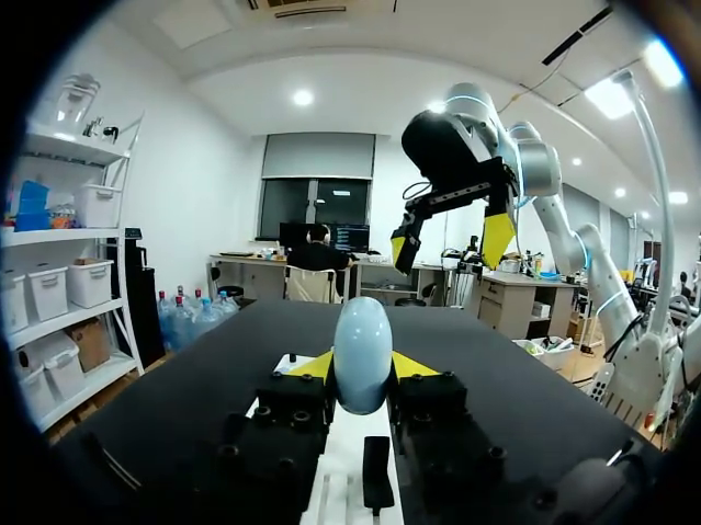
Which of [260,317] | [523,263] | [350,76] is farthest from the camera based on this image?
[523,263]

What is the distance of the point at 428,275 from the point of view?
2633mm

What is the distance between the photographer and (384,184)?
294.4cm

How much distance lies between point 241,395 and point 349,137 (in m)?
3.311

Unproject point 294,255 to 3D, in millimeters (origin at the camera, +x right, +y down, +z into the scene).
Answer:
(-488, -58, 1976)

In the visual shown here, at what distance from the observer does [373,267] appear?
9.309 feet

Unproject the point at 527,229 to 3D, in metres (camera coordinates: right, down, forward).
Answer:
(2.538, -0.492, 2.601)

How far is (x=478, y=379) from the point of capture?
0.947ft

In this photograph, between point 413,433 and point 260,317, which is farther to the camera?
point 260,317

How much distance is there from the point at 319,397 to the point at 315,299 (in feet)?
5.929

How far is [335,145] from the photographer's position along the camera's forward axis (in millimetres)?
2947

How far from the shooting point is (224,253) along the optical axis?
2545 mm

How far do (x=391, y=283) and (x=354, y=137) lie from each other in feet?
6.794

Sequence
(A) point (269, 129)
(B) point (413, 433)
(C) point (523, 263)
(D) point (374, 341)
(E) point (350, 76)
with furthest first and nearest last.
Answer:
(A) point (269, 129)
(C) point (523, 263)
(E) point (350, 76)
(D) point (374, 341)
(B) point (413, 433)

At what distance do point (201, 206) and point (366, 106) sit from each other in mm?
2152

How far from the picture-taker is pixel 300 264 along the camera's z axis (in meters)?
1.919

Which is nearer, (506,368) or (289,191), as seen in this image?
(506,368)

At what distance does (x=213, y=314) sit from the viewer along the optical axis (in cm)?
144.9

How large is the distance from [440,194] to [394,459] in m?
0.278

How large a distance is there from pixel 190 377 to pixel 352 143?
3263mm

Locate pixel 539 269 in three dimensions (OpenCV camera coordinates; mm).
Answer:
(1861, 56, 1727)

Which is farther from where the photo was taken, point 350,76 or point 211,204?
point 211,204

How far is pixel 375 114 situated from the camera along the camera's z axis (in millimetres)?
2318
